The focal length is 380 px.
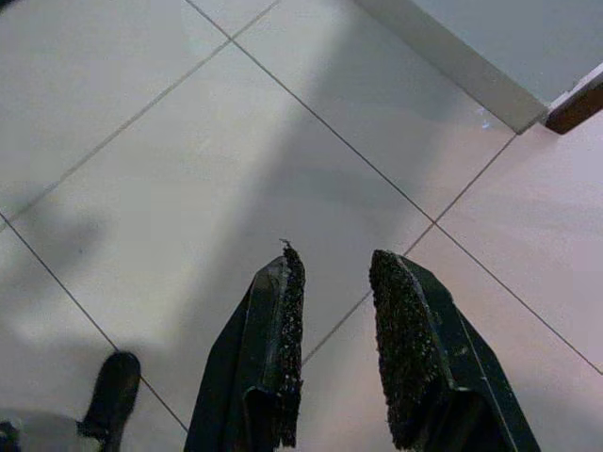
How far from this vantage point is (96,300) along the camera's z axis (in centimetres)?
66.7

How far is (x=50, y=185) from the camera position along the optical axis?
28.87 inches

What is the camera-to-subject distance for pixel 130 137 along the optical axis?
2.507ft

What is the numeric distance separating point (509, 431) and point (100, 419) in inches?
27.36

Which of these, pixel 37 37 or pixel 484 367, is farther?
pixel 37 37

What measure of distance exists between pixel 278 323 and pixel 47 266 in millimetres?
768

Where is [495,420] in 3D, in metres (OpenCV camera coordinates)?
(0.032, 0.035, 0.063)

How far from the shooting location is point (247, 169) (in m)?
0.749

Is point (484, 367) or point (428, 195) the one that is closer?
point (484, 367)

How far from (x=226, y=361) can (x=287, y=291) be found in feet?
0.069

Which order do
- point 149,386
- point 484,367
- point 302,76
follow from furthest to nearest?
point 302,76
point 149,386
point 484,367

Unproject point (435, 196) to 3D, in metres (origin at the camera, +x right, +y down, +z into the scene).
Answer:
(0.254, -0.036, 0.740)

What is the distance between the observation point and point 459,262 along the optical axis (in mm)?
697

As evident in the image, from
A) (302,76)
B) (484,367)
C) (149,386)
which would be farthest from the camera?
(302,76)

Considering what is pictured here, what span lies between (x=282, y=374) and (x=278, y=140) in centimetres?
72.4

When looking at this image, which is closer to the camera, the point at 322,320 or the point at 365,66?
the point at 322,320

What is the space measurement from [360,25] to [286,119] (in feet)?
0.947

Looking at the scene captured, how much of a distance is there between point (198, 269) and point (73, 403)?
0.958 feet

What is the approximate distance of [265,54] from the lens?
81.8 cm

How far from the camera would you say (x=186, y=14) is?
0.838 m

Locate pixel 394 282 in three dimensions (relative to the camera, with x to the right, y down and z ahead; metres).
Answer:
(0.023, 0.017, 0.096)

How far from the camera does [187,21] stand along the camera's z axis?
834mm

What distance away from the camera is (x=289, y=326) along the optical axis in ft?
0.268
